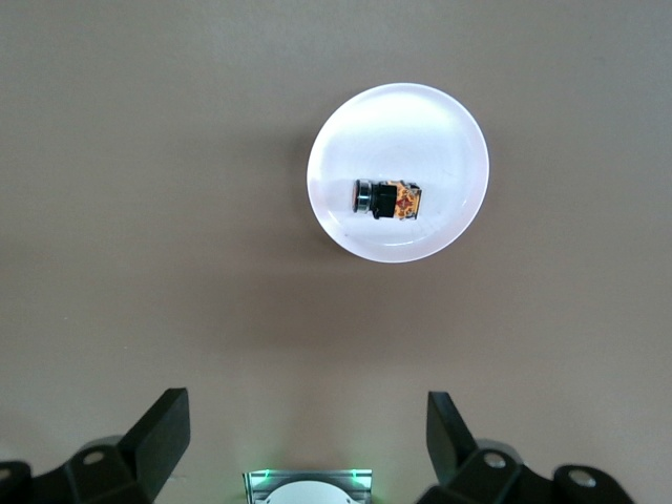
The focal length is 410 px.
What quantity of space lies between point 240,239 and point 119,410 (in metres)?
0.318

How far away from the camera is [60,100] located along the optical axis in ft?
1.299

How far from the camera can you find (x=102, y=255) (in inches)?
18.23

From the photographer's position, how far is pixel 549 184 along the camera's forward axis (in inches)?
17.06

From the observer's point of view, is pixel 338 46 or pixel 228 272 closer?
pixel 338 46

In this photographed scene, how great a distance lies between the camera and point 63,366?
52.6 centimetres

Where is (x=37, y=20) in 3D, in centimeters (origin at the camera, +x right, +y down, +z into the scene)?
(-27.5, -21.3, 36.9)

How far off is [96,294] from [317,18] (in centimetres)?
39.6

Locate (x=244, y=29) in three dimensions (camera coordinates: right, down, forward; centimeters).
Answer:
(-8.7, -20.7, 37.3)

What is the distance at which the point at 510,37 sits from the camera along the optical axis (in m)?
0.377

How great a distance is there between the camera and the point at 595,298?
0.490 metres

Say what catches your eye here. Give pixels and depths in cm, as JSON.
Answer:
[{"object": "white plate", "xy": [398, 172], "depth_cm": 42.7}]

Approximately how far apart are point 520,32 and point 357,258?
275 mm

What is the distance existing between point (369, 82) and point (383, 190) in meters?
0.105

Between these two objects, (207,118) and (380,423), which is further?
(380,423)

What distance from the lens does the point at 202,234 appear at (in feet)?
1.490

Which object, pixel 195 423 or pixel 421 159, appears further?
pixel 195 423

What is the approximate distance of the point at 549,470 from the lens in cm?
60.8
